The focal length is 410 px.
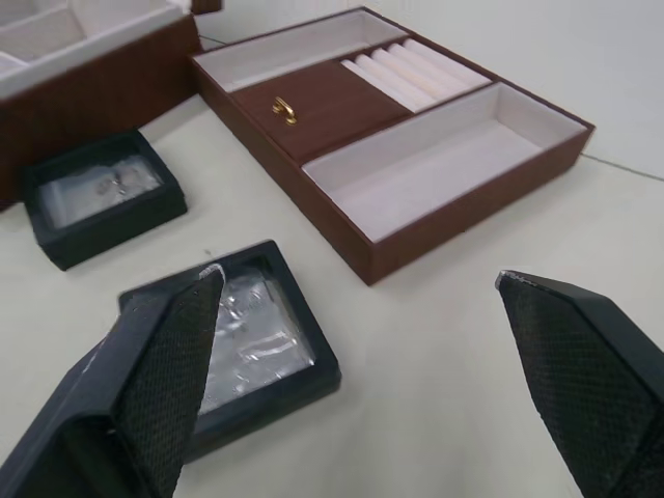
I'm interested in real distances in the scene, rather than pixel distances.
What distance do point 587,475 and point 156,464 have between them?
73 mm

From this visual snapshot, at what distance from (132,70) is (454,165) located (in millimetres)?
205

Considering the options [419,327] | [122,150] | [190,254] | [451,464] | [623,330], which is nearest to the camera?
[623,330]

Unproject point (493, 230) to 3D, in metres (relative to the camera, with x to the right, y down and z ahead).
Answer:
(0.084, -0.010, 0.208)

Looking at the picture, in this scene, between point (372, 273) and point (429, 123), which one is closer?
point (372, 273)

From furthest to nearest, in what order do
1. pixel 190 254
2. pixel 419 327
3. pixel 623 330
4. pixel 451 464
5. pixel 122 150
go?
pixel 122 150 > pixel 190 254 > pixel 419 327 > pixel 451 464 > pixel 623 330

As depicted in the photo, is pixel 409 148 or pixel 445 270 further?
pixel 409 148

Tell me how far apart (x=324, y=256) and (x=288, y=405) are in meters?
0.07

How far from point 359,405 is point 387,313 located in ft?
0.14

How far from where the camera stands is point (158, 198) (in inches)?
8.03

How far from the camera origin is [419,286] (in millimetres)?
185

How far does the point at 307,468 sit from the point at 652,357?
10.7cm

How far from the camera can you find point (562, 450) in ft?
0.25

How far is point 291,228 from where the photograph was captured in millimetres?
209

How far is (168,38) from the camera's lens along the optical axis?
0.26 metres

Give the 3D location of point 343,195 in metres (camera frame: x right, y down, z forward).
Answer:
(0.008, -0.030, 0.224)

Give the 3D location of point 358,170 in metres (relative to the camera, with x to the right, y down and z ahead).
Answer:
(0.017, -0.045, 0.229)

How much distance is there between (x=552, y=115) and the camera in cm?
23.3

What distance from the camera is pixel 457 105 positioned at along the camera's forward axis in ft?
0.79

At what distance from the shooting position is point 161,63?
261mm

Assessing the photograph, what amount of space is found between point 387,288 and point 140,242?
126mm

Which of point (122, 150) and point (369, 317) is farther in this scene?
point (122, 150)

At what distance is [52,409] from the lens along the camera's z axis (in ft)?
0.19
